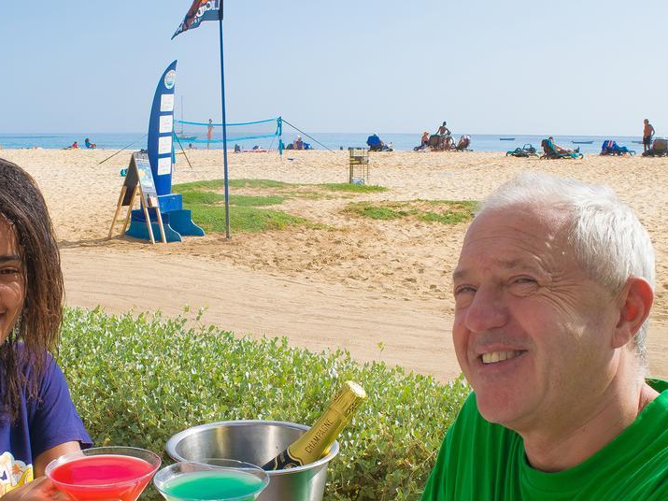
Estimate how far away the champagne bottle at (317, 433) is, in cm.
199.9
